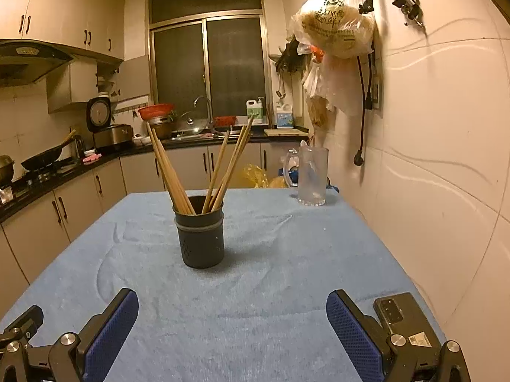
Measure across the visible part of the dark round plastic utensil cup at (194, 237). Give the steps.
Physical size ≈ 7.1 cm
Edge pixels: (179, 238), (223, 237)
Apparent size = √((223 - 179)² + (238 - 237)²) = 44 px
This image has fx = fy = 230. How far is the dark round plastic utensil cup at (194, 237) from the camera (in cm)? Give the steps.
Depth = focal length · physical size / apparent size = 230 · 7.1 / 44 = 37.1 cm
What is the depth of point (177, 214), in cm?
33.8
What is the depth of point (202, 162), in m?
1.570
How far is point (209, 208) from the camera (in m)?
0.379
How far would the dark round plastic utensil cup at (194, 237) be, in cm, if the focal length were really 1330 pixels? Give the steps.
Depth = focal length · physical size / apparent size = 1330 · 7.1 / 44 = 214.6 cm
